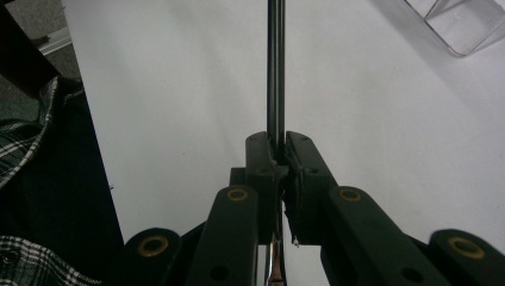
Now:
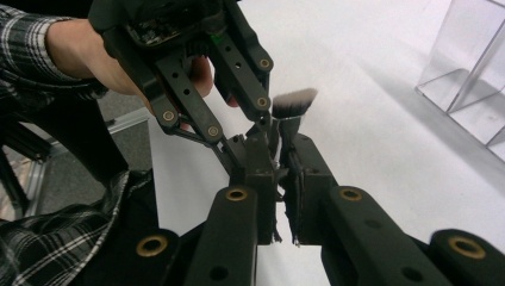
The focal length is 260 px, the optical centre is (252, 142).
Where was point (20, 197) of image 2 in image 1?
out of view
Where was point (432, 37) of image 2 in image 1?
out of view
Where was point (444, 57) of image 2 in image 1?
out of view
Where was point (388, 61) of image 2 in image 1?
out of view
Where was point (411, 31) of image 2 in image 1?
out of view
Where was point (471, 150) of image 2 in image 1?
[410, 25]
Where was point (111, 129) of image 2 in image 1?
[45, 48]
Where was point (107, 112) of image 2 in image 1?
[37, 28]
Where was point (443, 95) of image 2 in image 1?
out of view
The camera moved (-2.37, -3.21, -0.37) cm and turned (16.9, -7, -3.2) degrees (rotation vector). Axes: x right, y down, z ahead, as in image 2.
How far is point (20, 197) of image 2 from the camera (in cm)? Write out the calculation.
Match in image 1: out of view, so can't triangulate
Depth by eye ≈ 116.0 cm
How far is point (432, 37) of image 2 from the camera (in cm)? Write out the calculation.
Match in image 1: out of view, so can't triangulate
Depth by eye ≈ 30.2 cm
